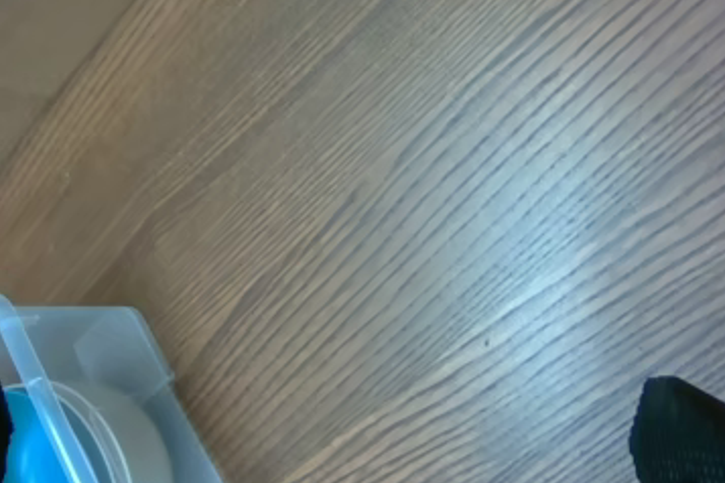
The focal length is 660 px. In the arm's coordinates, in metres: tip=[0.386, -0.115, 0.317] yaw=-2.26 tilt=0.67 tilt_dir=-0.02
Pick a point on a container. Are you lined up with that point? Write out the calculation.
Container: at (76, 358)
Spot straight below the gripper: (555, 274)
Offset right in the picture ≈ -0.332 m
Offset up in the picture ≈ -0.073 m
Picture right, in the arm's axes = (cos(yaw), sin(yaw)) = (cos(-2.26), sin(-2.26)) = (-0.636, -0.772)
Picture up, in the arm's axes = (-sin(yaw), cos(yaw)) = (0.772, -0.636)
Move = offset right × picture right + offset up × picture up = -0.332 × (-0.636, -0.772) + (-0.073) × (0.772, -0.636) = (0.155, 0.303) m
New position = tip + move = (0.386, -0.115) + (0.155, 0.303) = (0.541, 0.188) m
Distance to move = √(0.155² + 0.303²) = 0.340 m
Lined up (within 0.02 m)? 0.340 ≥ 0.02, so no
